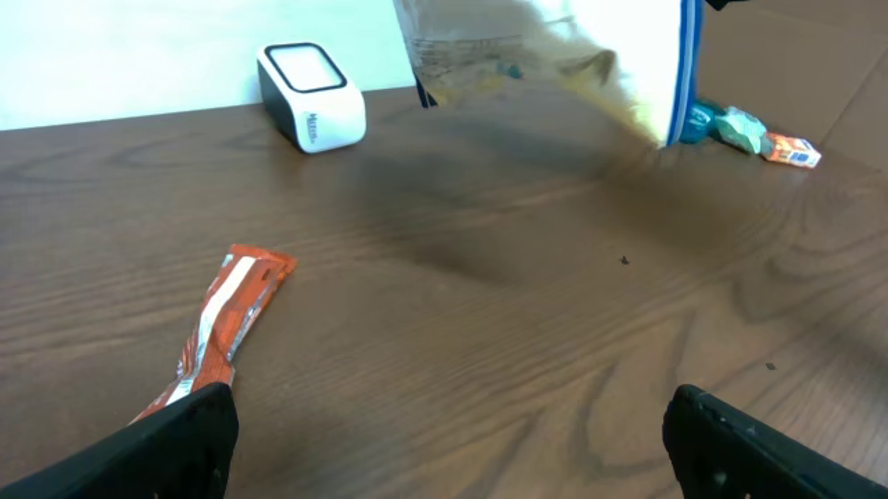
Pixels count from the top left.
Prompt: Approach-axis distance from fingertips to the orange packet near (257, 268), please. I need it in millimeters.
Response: approximately 244 millimeters

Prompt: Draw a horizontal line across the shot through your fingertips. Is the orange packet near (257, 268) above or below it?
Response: above

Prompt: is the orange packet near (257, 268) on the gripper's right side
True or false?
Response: false

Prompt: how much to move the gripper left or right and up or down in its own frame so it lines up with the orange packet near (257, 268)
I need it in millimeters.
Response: left by 151 millimeters / down by 98 millimeters

